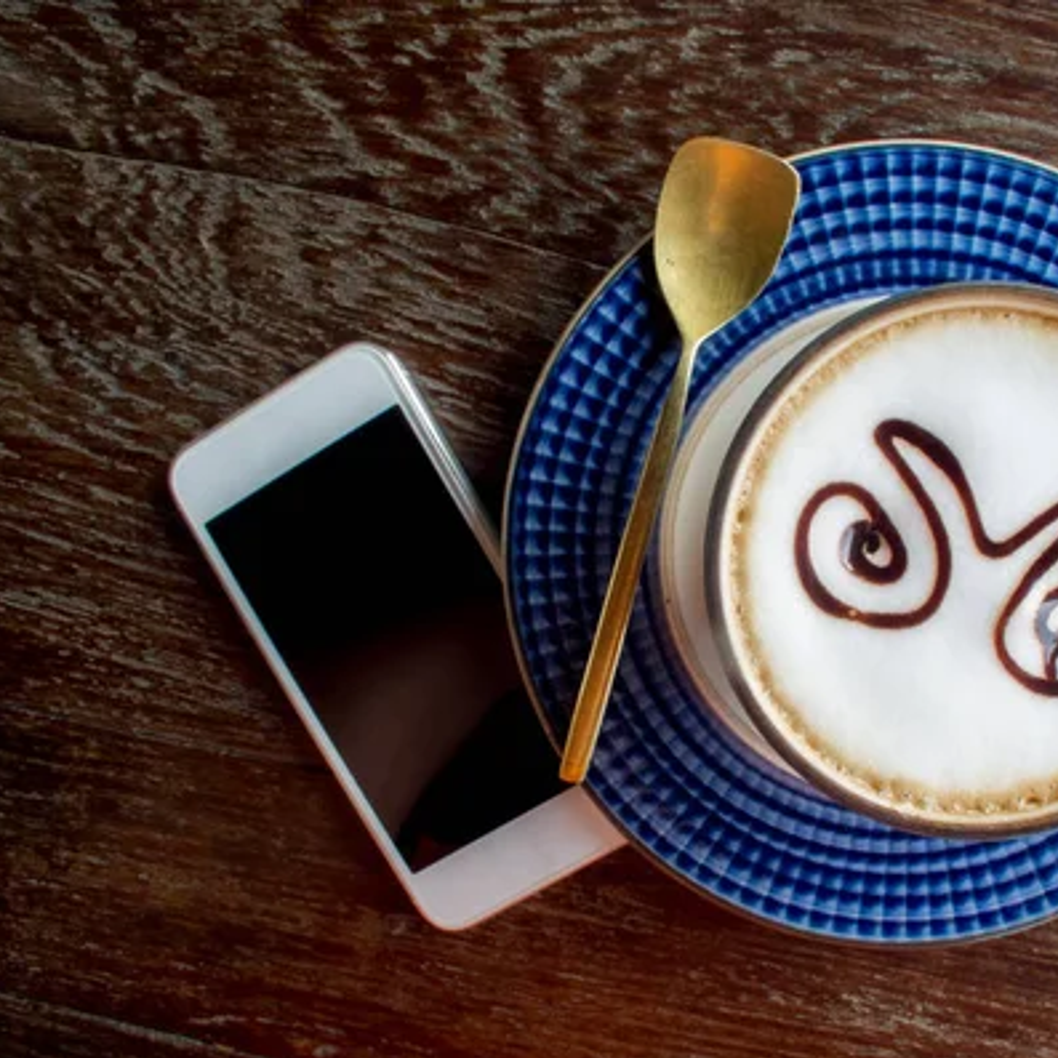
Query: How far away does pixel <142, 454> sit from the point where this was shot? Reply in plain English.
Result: Around 502 mm.
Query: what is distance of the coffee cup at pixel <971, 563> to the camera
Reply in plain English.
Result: 407 mm from the camera.
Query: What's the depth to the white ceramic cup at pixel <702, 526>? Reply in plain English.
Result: Estimated at 441 mm.
